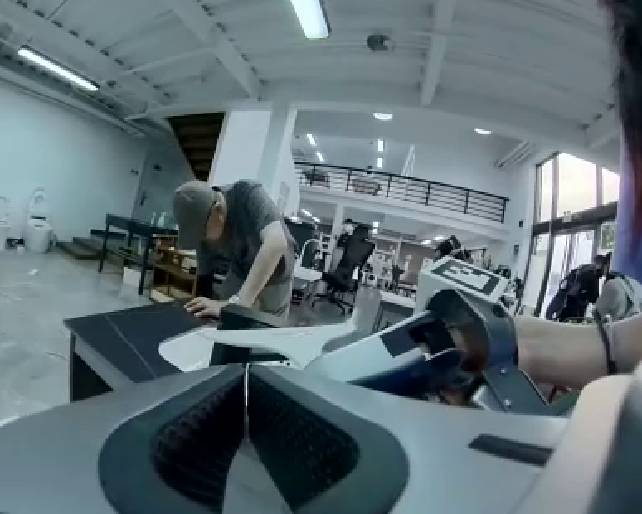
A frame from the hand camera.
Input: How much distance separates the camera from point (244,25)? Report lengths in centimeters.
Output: 171.5
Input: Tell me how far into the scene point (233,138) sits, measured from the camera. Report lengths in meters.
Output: 3.078
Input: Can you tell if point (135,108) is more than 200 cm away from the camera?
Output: yes
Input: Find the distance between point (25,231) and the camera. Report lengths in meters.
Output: 2.092
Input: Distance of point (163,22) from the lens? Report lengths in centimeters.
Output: 153.3
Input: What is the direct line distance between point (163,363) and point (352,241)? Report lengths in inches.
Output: 115.4
